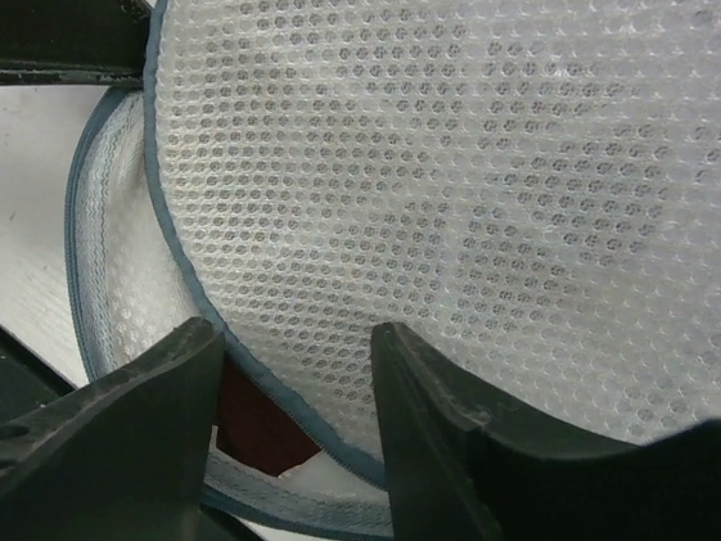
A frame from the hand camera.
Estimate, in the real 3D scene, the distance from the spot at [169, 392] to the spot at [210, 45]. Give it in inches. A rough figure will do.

4

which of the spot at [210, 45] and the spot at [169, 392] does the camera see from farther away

spot at [210, 45]

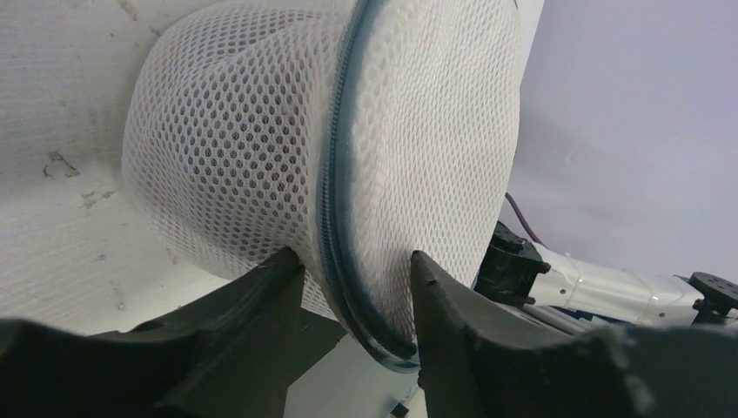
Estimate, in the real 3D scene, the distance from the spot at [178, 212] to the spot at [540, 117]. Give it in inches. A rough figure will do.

26

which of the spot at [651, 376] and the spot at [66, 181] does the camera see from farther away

spot at [66, 181]

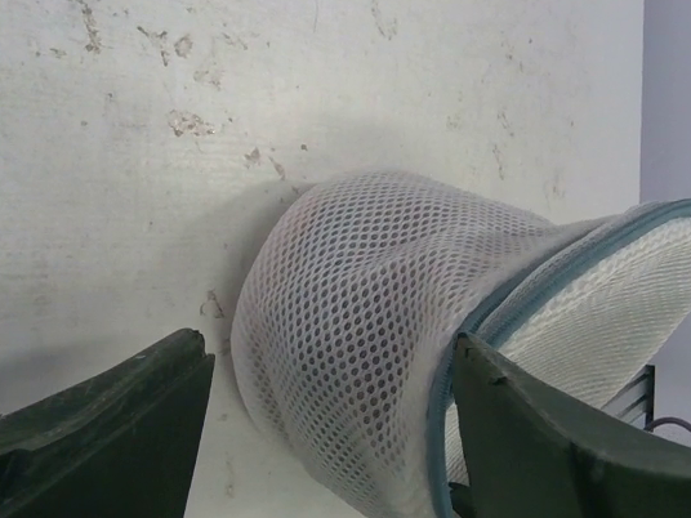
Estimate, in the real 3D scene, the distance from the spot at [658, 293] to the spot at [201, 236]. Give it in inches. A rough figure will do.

7

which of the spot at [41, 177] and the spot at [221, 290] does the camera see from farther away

spot at [221, 290]

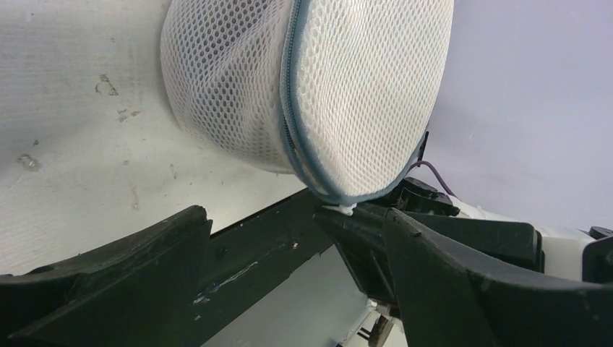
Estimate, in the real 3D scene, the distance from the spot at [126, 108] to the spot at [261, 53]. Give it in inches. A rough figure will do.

4

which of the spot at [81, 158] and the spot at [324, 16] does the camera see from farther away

spot at [81, 158]

